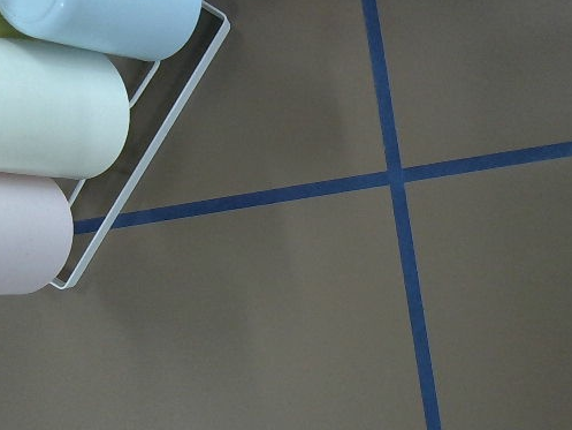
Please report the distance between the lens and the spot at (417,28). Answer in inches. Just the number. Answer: 15.1
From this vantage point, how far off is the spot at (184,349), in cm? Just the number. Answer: 39.3
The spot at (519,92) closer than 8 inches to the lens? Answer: No.
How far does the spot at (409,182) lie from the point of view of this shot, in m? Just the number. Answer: 0.381
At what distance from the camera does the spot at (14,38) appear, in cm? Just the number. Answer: 26.7
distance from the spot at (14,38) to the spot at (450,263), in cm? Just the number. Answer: 29.8
